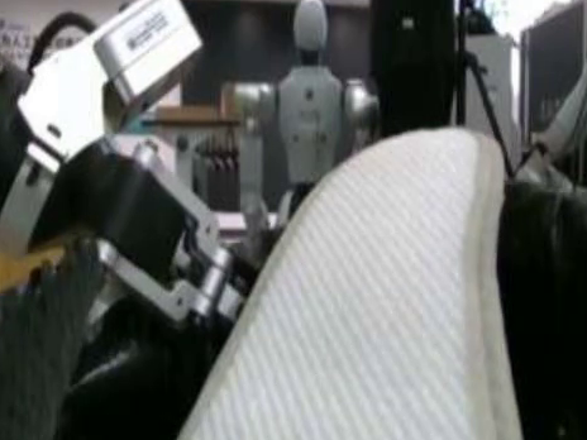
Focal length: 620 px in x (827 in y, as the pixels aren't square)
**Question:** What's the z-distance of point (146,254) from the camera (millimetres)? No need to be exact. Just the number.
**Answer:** 240

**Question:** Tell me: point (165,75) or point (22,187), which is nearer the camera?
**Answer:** point (22,187)

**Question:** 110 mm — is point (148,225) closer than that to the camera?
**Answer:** No.

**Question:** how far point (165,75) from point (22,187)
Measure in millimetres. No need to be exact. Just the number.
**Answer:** 73

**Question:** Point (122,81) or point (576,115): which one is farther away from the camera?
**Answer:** point (576,115)

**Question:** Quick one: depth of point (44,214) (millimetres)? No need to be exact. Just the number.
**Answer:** 234

